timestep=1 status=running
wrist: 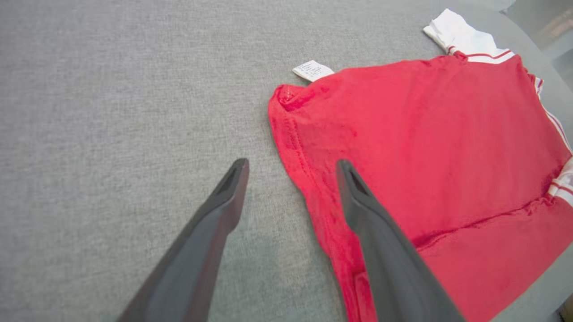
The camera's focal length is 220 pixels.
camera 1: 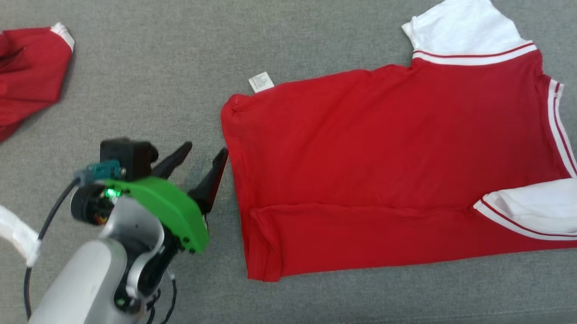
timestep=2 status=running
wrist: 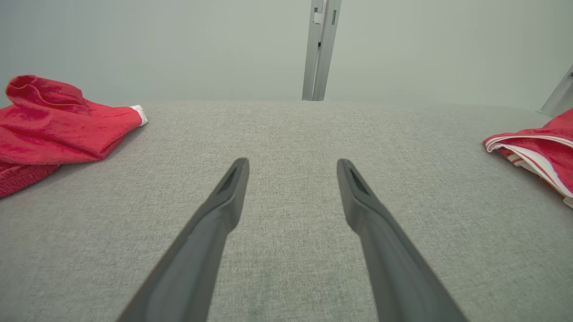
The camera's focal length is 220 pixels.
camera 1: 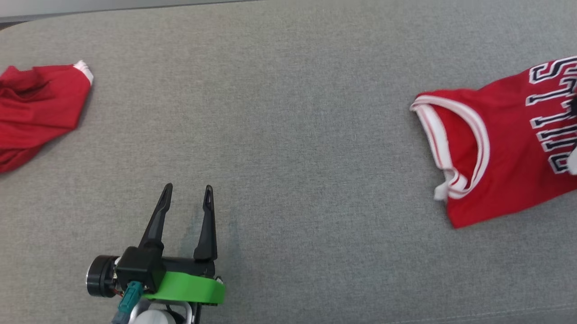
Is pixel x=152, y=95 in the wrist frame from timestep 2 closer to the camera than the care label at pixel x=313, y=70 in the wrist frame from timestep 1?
No.
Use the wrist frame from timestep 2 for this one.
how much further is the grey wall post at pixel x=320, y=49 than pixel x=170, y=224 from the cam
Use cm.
46.1
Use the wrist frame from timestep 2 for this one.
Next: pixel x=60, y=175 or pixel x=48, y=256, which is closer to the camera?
pixel x=48, y=256
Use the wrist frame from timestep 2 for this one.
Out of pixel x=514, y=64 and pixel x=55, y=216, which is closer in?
pixel x=55, y=216
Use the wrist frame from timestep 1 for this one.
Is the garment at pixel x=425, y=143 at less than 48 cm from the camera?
Yes.
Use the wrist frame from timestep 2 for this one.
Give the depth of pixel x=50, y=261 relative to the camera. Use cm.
15.0
